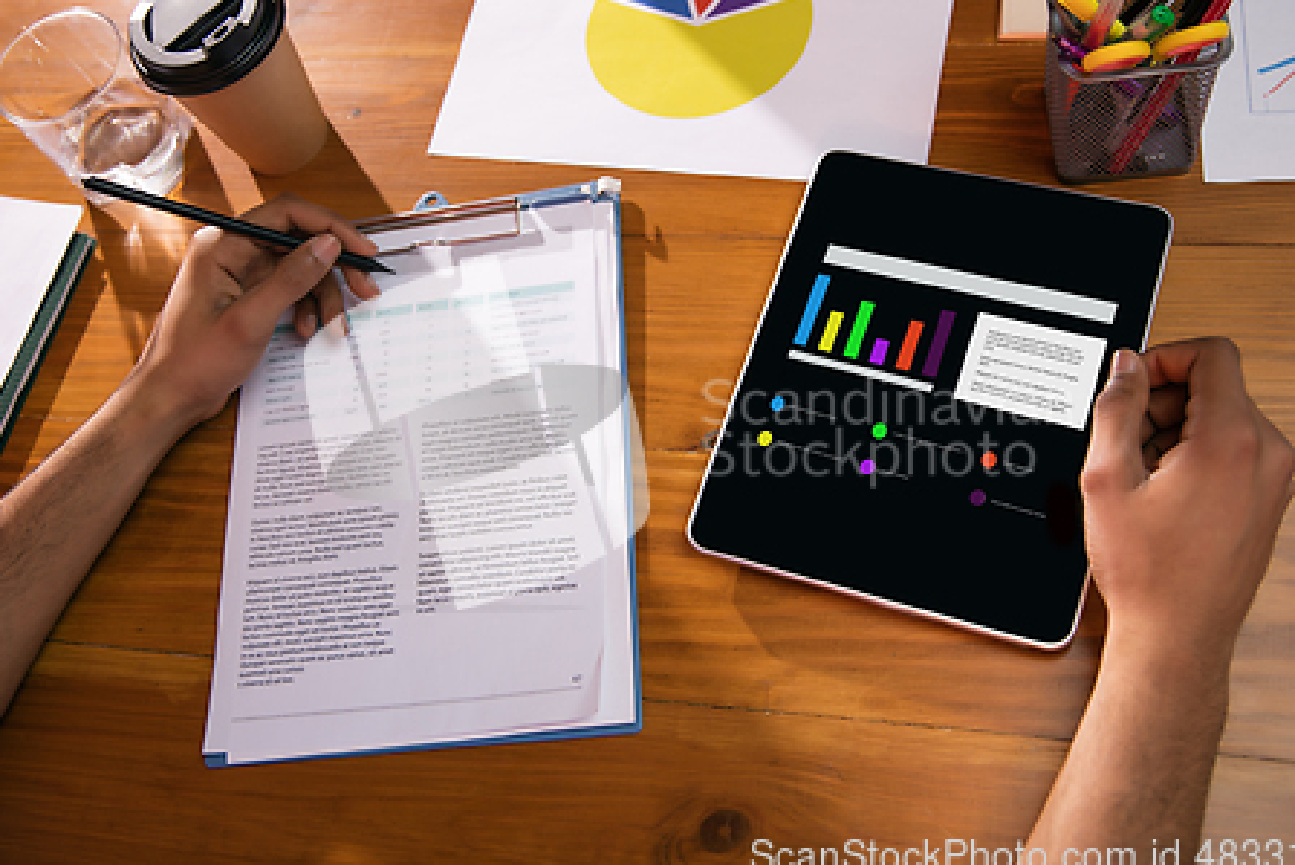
Measured from the camera, the black pencil at (221, 221) is 60.6 centimeters away.
Along the camera's viewing axis, the clipboard at (440, 499) is 57.2 centimeters out.
From the lens, the coffee cup at (229, 62) is about 59.8 centimeters away.
The depth at the tablet at (932, 391) is 54.5 centimeters.
Looking through the camera, the wire mesh pen holder at (1125, 96) is about 55.2 centimeters away.
Given the surface at (625, 334) and the surface at (417, 36), the farther one from the lens is the surface at (417, 36).
From the camera's viewpoint, the closer of the surface at (278, 426) and the surface at (1279, 713) is the surface at (1279, 713).
